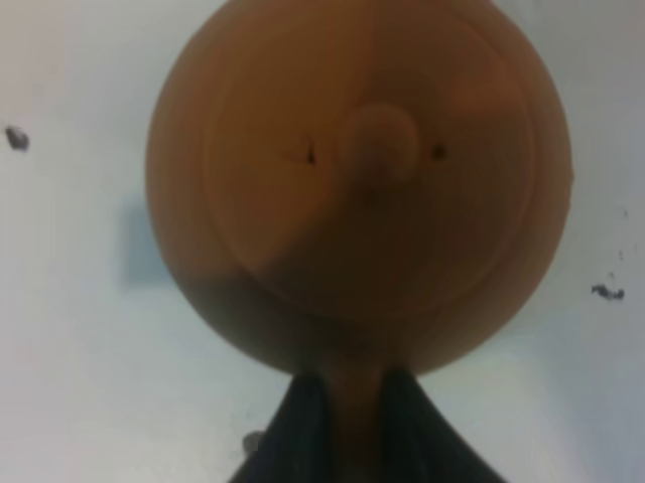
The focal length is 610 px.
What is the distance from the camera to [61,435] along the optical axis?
0.173 meters

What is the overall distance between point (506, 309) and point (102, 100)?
0.126m

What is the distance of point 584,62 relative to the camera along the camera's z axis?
6.71 inches

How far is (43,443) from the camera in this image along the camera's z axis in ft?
0.566

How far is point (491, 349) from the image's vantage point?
0.176 meters

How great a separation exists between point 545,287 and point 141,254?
0.115 m

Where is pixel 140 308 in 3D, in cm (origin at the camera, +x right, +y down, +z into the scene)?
(-5.1, 1.8, 17.2)

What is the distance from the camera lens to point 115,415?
6.81 inches

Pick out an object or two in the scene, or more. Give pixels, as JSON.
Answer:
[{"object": "brown teapot", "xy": [358, 181]}]

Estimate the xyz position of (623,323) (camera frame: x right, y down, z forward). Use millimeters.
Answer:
(87, 23, 177)

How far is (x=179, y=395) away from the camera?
0.174 metres

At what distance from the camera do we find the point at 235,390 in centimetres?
17.4

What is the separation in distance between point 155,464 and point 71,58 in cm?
11.6

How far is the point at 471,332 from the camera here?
0.556 feet
